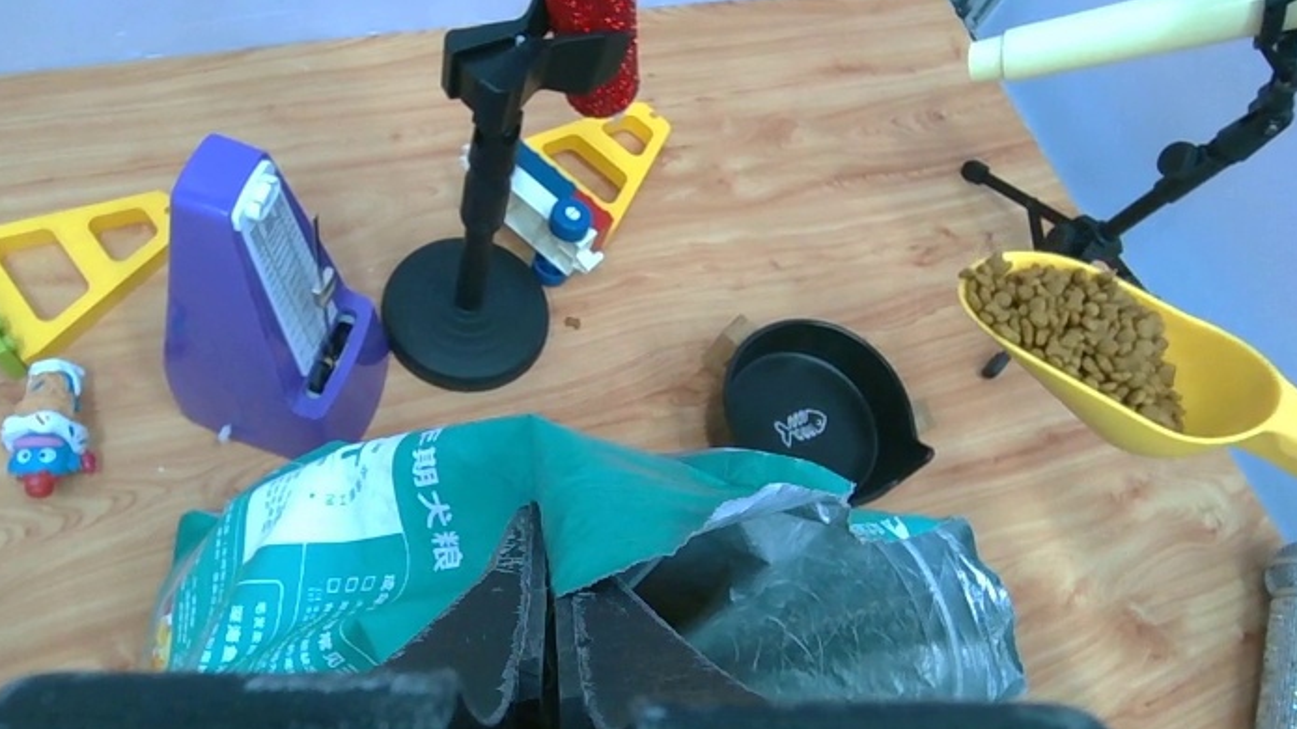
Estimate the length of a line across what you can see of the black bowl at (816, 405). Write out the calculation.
True span ≈ 13.4 cm
Edge pixels: (731, 359), (931, 456)
Span in pixels = sqrt((931 - 731)^2 + (456 - 359)^2) = 222 px
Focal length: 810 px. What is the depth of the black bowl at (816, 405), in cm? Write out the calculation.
Distance from the camera = focal length * true span / span in pixels = 810 * 13.4 / 222 = 48.9 cm
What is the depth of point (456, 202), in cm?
57.0
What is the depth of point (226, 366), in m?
0.41
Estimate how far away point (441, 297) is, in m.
0.52
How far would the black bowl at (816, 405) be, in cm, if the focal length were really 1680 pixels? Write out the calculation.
Distance from the camera = focal length * true span / span in pixels = 1680 * 13.4 / 222 = 101.4 cm
